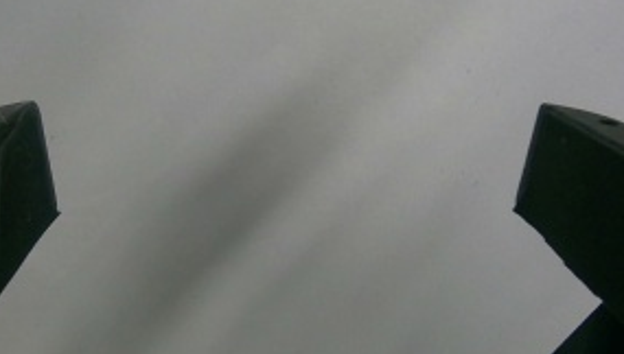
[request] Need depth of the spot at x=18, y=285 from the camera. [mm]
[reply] 145 mm
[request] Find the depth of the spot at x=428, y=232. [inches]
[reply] 6.7 in
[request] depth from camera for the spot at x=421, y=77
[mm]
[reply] 159 mm
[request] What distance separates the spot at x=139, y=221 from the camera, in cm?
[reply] 14.9 cm
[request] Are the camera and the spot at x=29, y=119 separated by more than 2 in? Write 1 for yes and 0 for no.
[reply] 1
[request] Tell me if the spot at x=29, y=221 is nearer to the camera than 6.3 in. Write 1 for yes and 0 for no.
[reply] 1
